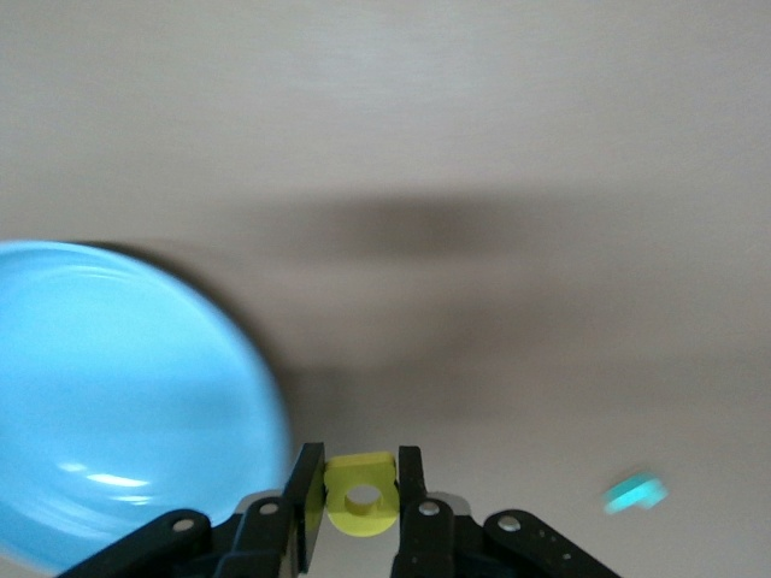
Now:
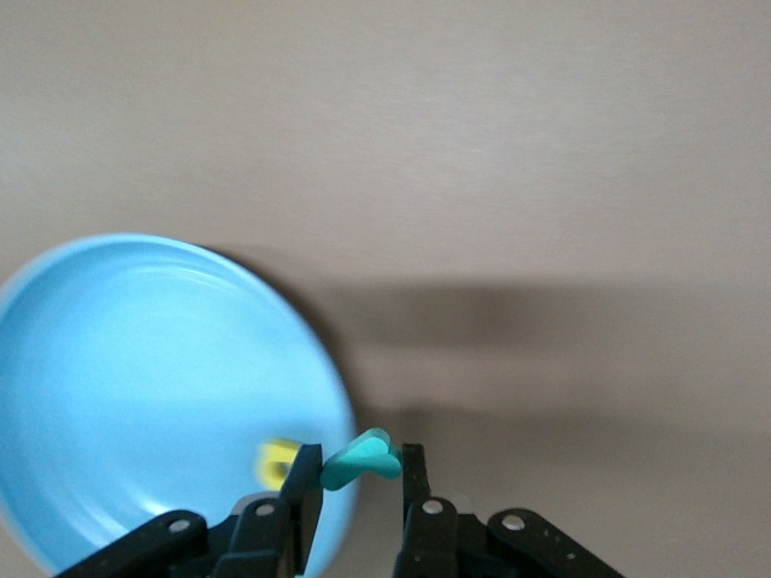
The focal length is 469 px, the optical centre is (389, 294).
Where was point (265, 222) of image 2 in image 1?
[161, 213]
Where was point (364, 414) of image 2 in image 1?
[287, 378]
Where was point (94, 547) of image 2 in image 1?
[52, 525]
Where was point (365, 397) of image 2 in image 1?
[286, 363]
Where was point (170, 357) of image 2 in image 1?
[90, 349]
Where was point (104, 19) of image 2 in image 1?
out of view
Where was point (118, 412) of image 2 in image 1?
[49, 405]
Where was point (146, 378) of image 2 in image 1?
[70, 372]
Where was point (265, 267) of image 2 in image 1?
[169, 257]
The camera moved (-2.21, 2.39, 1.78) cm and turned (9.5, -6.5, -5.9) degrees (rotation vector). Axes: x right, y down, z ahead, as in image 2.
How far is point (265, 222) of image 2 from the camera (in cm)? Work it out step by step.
Same point in image 1: (161, 213)
Lens distortion: small
With the camera's turn undone = (161, 213) rotated by (-9.5, 6.5, 5.9) degrees = (232, 275)
Parallax in y = 275 - 222 = 53 px
Pixels from centre = 275 - 294 = -19 px
Depth = (focal length · move down - pixels from centre · move ahead) / parallax = (469 · 2.39 - (-19) · 1.78) / 53 = (1120.91 - (-33.82)) / 53 = 1154.73 / 53 = 21.8 cm
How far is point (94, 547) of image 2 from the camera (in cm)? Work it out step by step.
Same point in image 1: (52, 525)
Lens distortion: small
With the camera's turn undone = (52, 525) rotated by (-9.5, 6.5, 5.9) degrees = (75, 572)
Parallax in y = 572 - 547 = 25 px
Pixels from centre = 572 - 294 = 278 px
Depth = (focal length · move down - pixels from centre · move ahead) / parallax = (469 · 2.39 - 278 · 1.78) / 25 = (1120.91 - 494.84) / 25 = 626.07 / 25 = 25.0 cm
